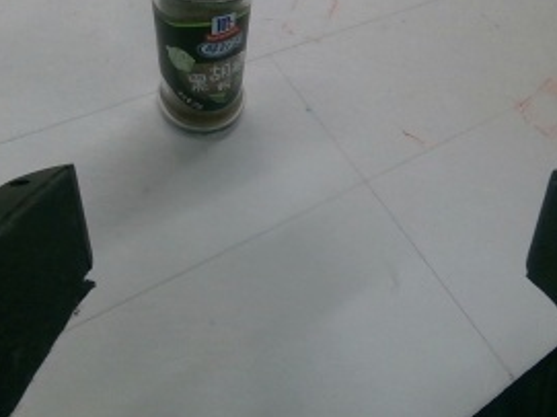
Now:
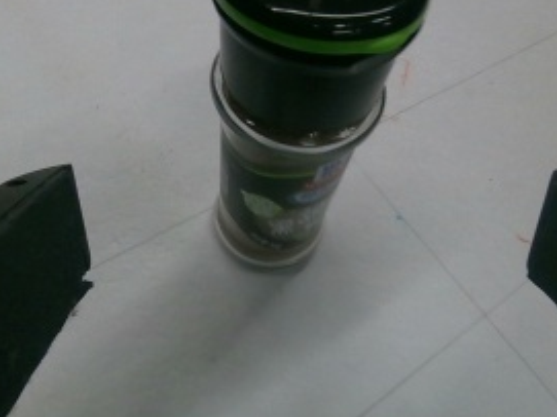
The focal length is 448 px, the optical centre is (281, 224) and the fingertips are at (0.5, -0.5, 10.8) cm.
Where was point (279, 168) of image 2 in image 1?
[186, 19]
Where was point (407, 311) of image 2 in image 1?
[304, 172]
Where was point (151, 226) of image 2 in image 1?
[109, 99]
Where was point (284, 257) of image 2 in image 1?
[209, 124]
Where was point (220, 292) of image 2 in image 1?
[158, 147]
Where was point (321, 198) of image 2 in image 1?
[226, 56]
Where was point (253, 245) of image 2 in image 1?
[183, 106]
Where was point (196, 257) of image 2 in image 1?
[142, 123]
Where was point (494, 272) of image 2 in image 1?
[379, 153]
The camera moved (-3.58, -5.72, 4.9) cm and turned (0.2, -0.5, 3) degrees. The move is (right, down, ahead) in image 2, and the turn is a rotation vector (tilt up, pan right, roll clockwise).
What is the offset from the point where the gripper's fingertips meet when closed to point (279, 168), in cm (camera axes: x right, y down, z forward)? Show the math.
In image 1: (186, 19)
Lens distortion: small
With the camera's turn undone = (186, 19) rotated by (-0.2, 0.5, -3) degrees = (180, 26)
Parallax in y = 26 − 168 = -142 px
Pixels from centre = 26 − 224 = -198 px
Depth = (focal length × move down − pixels from centre × move ahead) ÷ parallax = (448 × (-5.72) − (-198) × 4.9) ÷ (-142) = (-2562.56 − (-970.2)) ÷ (-142) = -1592.36 ÷ (-142) = 11.2 cm
Right of the camera = (x − centre x) × depth ÷ focal length = (279 − 281) × 11.2 ÷ 448 = 0.0 cm
Down from the camera = (y − centre y) × depth ÷ focal length = (168 − 224) × 11.2 ÷ 448 = -1.4 cm
Offset = (right, down, depth) − fingertips = (0.0, -1.4, 11.2) − (0.5, -0.5, 10.8) = (-0.5, -0.9, 0.4) cm
Between the fingers? maybe
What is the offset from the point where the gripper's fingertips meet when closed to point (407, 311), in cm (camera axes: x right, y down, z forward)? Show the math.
In image 1: (304, 172)
Lens distortion: small
With the camera's turn undone = (304, 172) rotated by (-0.2, 0.5, -3) degrees = (305, 172)
Parallax in y = 172 − 311 = -139 px
Pixels from centre = 172 − 224 = -52 px
Depth = (focal length × move down − pixels from centre × move ahead) ÷ parallax = (448 × (-5.72) − (-52) × 4.9) ÷ (-139) = (-2562.56 − (-254.8)) ÷ (-139) = -2307.76 ÷ (-139) = 16.6 cm
Right of the camera = (x − centre x) × depth ÷ focal length = (407 − 281) × 16.6 ÷ 448 = 4.7 cm
Down from the camera = (y − centre y) × depth ÷ focal length = (311 − 224) × 16.6 ÷ 448 = 3.2 cm
Offset = (right, down, depth) − fingertips = (4.7, 3.2, 16.6) − (0.5, -0.5, 10.8) = (4.2, 3.7, 5.8) cm
Between the fingers? no
